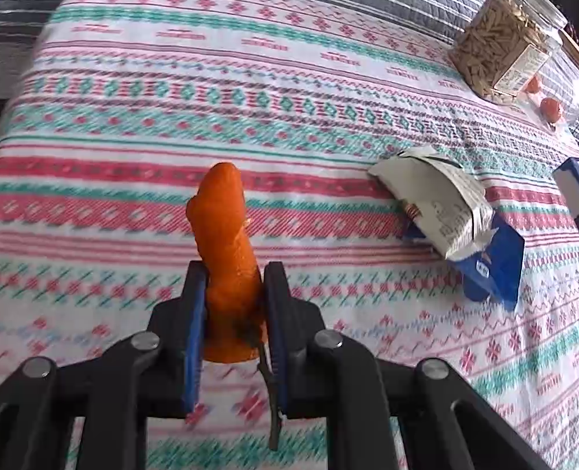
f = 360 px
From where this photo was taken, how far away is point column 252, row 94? 23.4 centimeters
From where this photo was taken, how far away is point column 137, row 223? 16.9 centimeters
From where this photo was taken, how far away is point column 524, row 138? 35.4 centimeters
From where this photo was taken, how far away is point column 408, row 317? 20.1 centimeters
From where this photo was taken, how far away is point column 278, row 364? 7.9 centimeters
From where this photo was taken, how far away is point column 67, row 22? 20.7 centimeters
